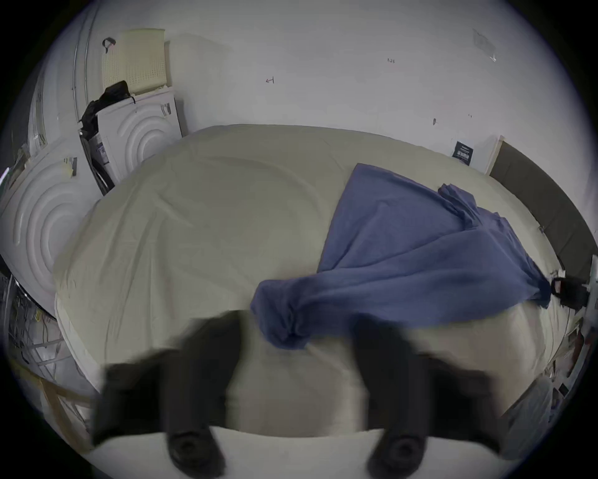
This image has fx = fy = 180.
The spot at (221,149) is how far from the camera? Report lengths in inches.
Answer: 20.0 in from the camera.
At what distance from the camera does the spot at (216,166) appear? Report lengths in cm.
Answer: Roughly 40.6 cm from the viewpoint.
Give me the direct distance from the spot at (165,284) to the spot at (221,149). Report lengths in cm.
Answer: Approximately 49.3 cm.
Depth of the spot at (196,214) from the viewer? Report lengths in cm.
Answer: 27.5 cm or so.
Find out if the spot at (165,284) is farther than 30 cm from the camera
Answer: No
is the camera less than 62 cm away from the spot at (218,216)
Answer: Yes
